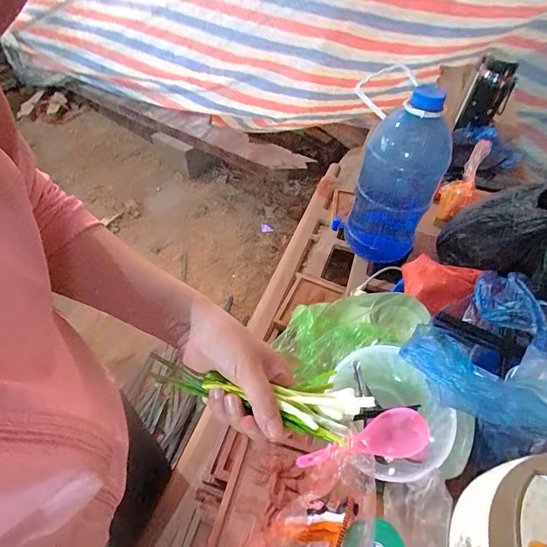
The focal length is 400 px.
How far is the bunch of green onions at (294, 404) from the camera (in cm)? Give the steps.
Endpoints: (153, 353), (359, 414)
Actual size ~ 19.1 cm
Apparent size = sqrt((359 - 153)**2 + (414 - 353)**2) = 215 px
Depth = focal length * actual size / apparent size = 400 * 19.1 / 215 = 35.5 cm
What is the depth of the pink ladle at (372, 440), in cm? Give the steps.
Endpoints: (299, 456), (427, 445)
Actual size ~ 18.1 cm
Apparent size = sqrt((427 - 299)**2 + (456 - 445)**2) = 128 px
Depth = focal length * actual size / apparent size = 400 * 18.1 / 128 = 56.6 cm
